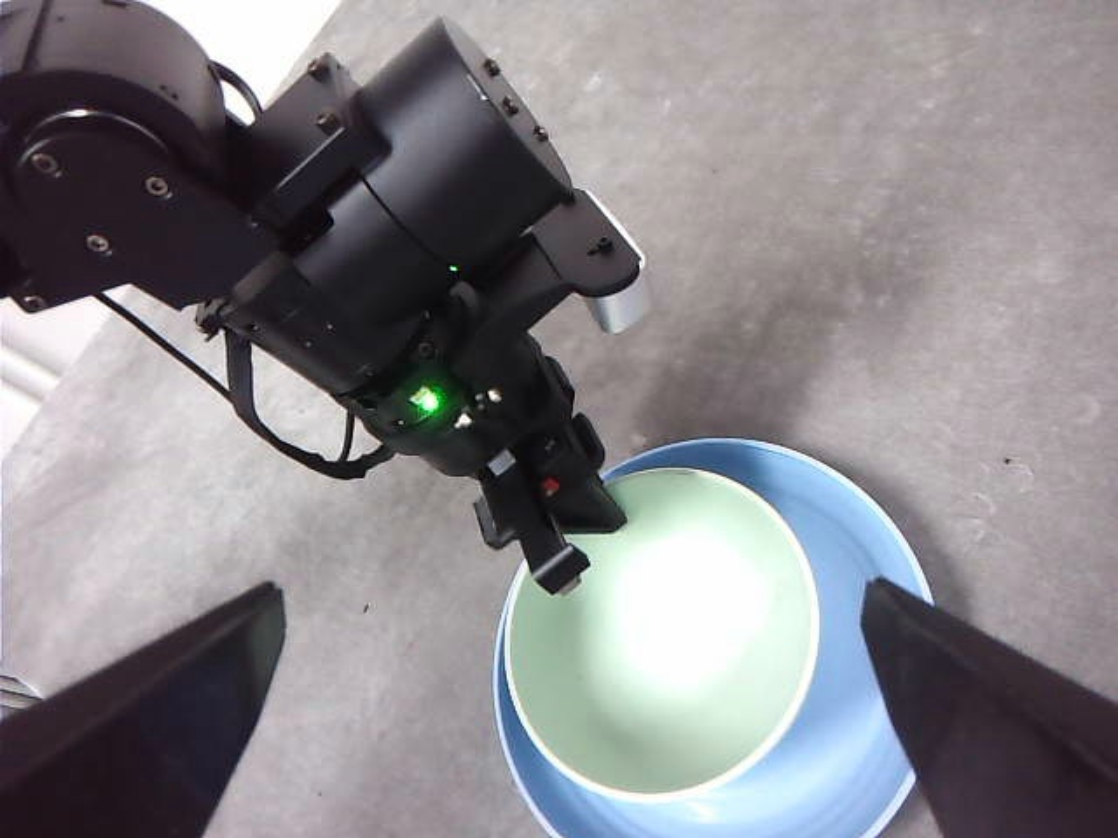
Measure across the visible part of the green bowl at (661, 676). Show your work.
True span ≈ 13.3 cm
Edges: (543, 755), (786, 526)
Span in the image = sqrt((786 - 543)^2 + (755 - 526)^2) = 334 px
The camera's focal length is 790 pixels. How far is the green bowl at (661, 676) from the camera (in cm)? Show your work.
Depth = focal length * true span / span in the image = 790 * 13.3 / 334 = 31.5 cm
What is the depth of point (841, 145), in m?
0.480
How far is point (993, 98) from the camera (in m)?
0.448
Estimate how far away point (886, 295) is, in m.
0.416
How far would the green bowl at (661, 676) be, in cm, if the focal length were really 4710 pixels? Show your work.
Depth = focal length * true span / span in the image = 4710 * 13.3 / 334 = 187.6 cm
